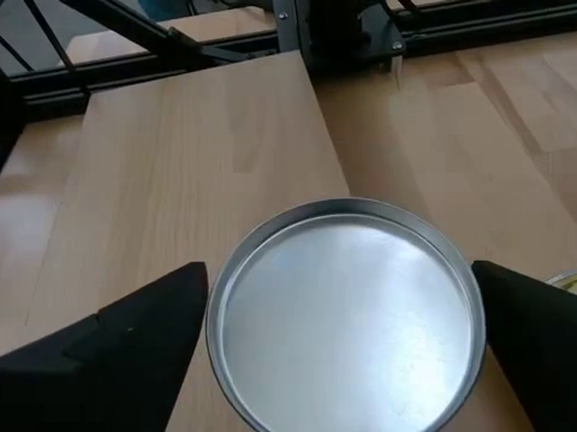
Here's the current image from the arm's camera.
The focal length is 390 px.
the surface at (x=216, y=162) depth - 28.0 centimeters.
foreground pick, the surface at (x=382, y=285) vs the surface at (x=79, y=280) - The surface at (x=382, y=285).
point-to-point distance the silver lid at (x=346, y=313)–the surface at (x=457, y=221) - 21.1 centimeters.
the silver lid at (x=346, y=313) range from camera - 9.0 centimeters.
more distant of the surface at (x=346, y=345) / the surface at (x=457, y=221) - The surface at (x=457, y=221).
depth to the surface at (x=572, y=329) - 7.0 centimeters.
